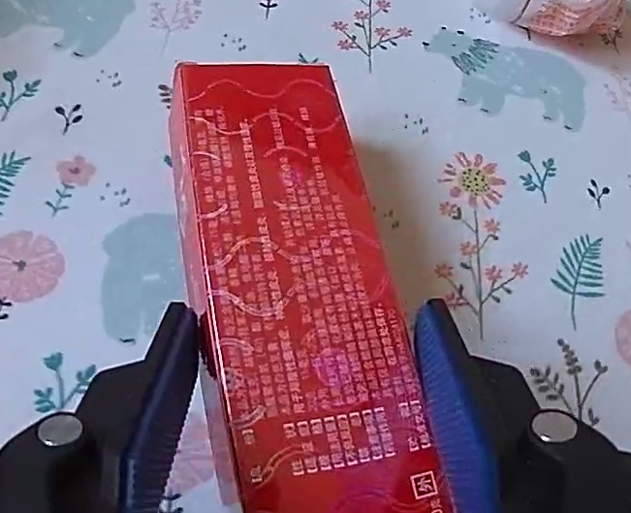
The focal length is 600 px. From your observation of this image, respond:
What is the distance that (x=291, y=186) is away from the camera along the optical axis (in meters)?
0.13

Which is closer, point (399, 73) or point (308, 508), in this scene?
point (308, 508)

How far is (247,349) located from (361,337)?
0.02 meters

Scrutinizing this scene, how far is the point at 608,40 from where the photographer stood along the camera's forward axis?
0.734 ft

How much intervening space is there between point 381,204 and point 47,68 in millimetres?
115

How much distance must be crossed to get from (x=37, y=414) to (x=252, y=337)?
0.06 m

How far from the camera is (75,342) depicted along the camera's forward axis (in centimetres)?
14.0

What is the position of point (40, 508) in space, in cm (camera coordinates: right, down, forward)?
(-3.5, 3.3, 6.6)

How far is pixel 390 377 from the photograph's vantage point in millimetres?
114

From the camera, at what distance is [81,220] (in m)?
0.15

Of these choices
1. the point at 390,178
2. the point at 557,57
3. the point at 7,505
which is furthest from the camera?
the point at 557,57

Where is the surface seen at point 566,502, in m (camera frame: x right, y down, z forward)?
(0.032, 0.033, 0.068)

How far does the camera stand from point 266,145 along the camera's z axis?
13.2 centimetres

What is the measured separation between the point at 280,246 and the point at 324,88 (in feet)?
0.15

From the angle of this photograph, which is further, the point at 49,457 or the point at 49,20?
the point at 49,20

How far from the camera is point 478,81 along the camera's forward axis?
19.9cm

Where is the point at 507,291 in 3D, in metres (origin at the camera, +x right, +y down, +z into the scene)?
(0.055, 0.011, 0.165)

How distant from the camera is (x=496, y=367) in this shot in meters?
0.10

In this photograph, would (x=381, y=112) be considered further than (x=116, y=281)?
Yes

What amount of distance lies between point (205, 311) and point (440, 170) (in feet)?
0.31

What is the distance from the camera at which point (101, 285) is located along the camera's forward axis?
14.8cm

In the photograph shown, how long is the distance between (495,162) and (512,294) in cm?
4.6

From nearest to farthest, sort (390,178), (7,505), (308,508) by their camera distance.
(7,505), (308,508), (390,178)
